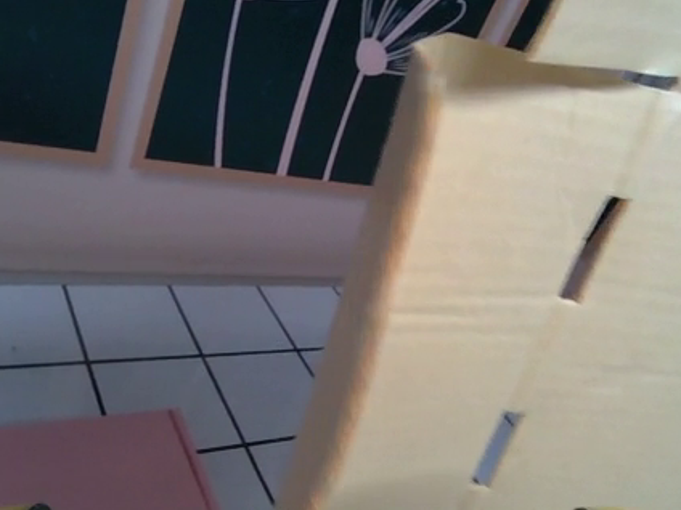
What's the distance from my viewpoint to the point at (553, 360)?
11.9 centimetres
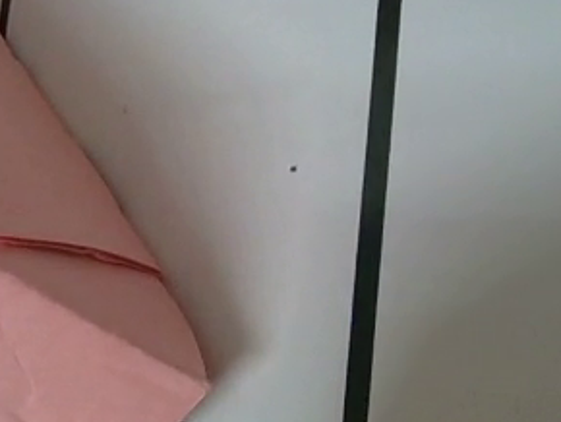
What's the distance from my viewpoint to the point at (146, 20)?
14.9 centimetres
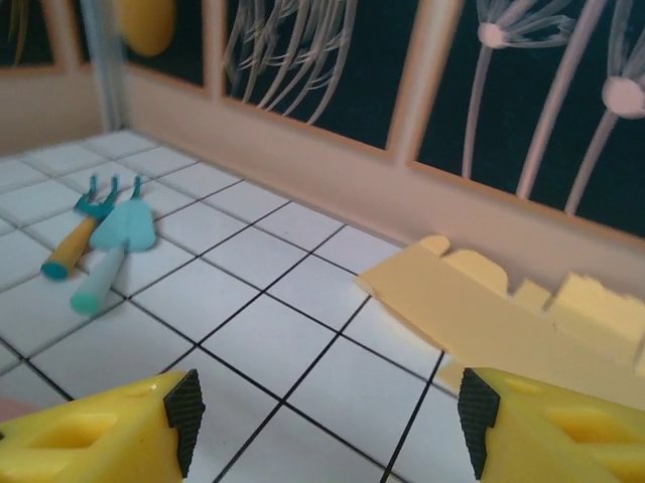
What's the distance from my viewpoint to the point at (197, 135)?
73.9 centimetres
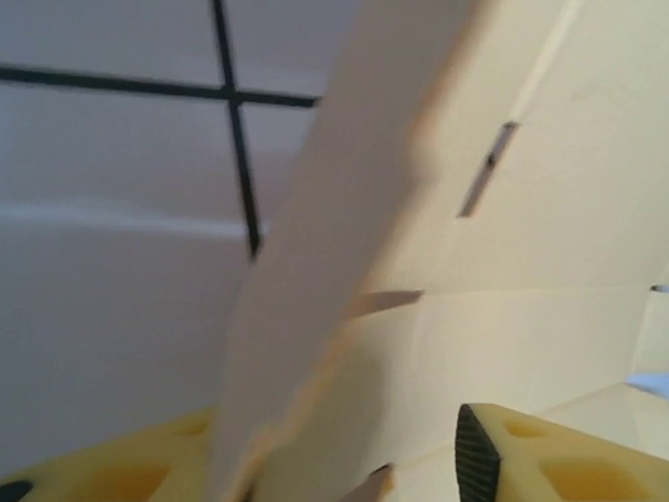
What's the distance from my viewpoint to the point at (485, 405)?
8.8 centimetres
